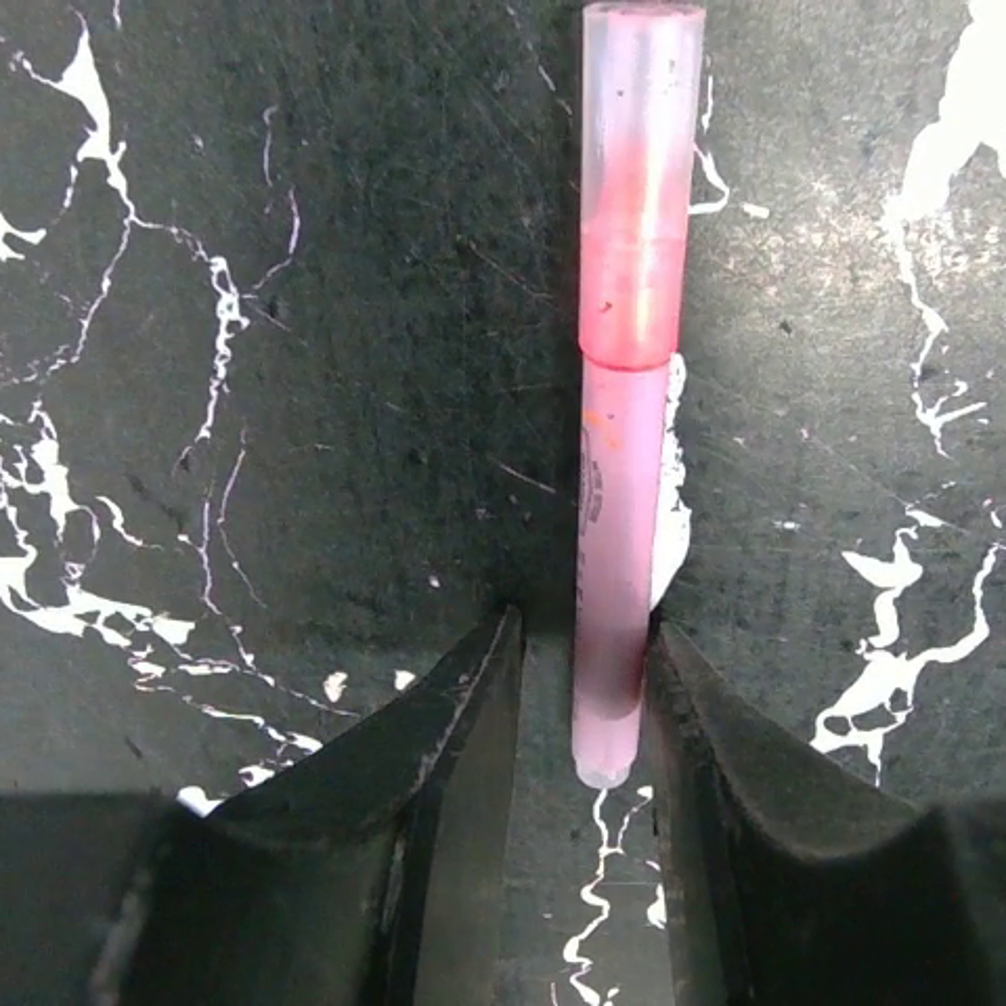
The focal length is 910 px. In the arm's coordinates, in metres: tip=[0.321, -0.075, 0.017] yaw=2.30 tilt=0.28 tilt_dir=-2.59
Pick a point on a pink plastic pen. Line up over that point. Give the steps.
Pink plastic pen: pixel (631, 420)
Where the gripper would land: (579, 625)
Error right in the picture ≈ 0.007 m
Error up in the picture ≈ 0.044 m
Picture right, in the arm's axes = (cos(yaw), sin(yaw)) = (cos(2.30), sin(2.30)) = (-0.666, 0.746)
Picture up, in the arm's axes = (-sin(yaw), cos(yaw)) = (-0.746, -0.666)
Move = error right × picture right + error up × picture up = 0.007 × (-0.666, 0.746) + 0.044 × (-0.746, -0.666) = (-0.037, -0.024) m
Goal = tip + move = (0.321, -0.075) + (-0.037, -0.024) = (0.284, -0.099) m
Length of the move = √((-0.037)² + (-0.024)²) = 0.044 m
Lined up before moving (within 0.02 m)? 0.044 ≥ 0.02, so no
